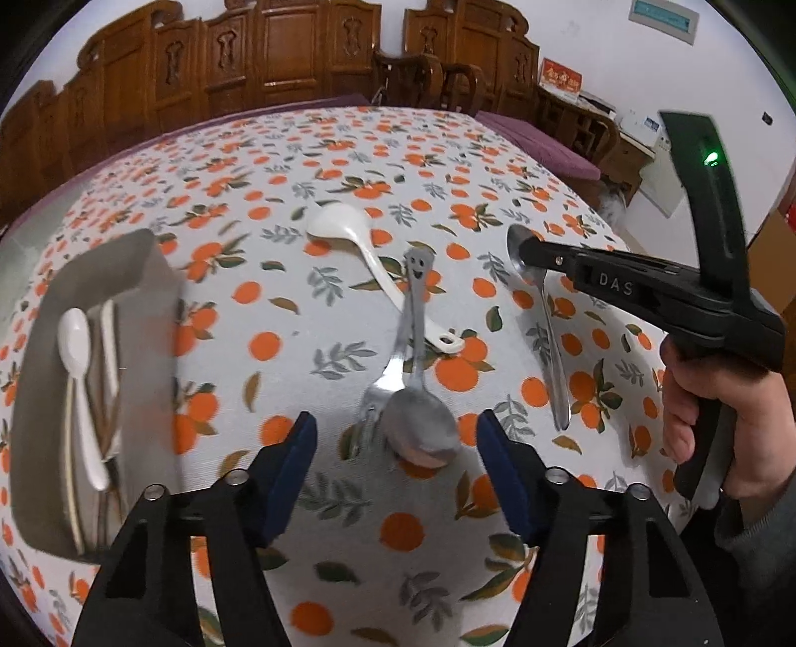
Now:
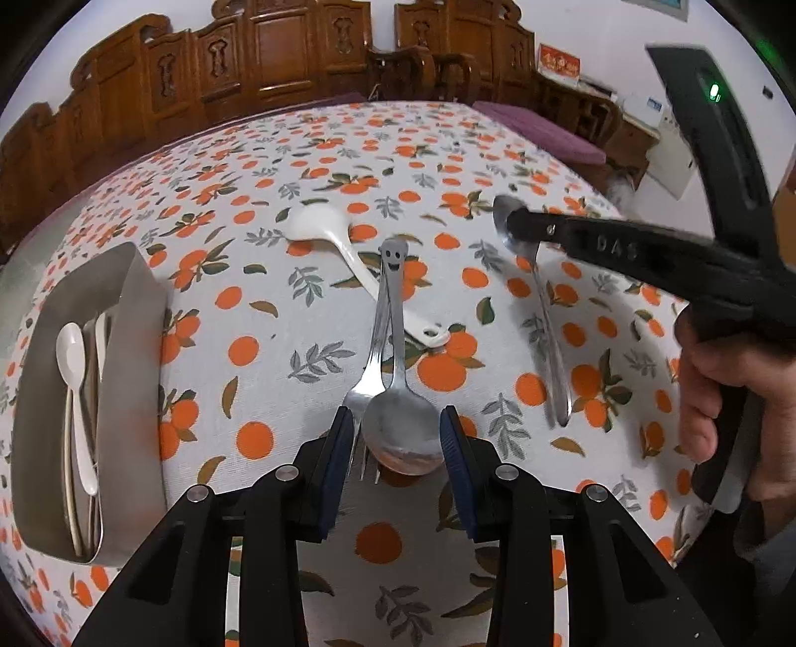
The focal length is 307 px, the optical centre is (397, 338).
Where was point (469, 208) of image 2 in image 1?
[477, 221]
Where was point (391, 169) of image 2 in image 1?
[402, 177]
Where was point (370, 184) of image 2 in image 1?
[383, 190]
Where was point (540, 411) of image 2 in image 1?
[543, 412]
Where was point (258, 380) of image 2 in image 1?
[281, 375]
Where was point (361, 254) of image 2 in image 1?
[380, 258]
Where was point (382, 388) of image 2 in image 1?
[401, 387]
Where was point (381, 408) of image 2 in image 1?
[401, 406]
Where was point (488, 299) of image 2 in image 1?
[496, 308]
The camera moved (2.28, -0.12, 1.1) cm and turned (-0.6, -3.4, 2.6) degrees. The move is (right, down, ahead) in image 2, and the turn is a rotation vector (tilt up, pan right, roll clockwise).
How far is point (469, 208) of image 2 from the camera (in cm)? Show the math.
Same point in image 1: (477, 221)
Lens distortion: too large to triangulate
Depth by eye ≈ 26.6 cm
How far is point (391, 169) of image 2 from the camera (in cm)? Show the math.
Same point in image 1: (402, 177)
Lens distortion: too large to triangulate
Depth by eye ≈ 30.2 cm
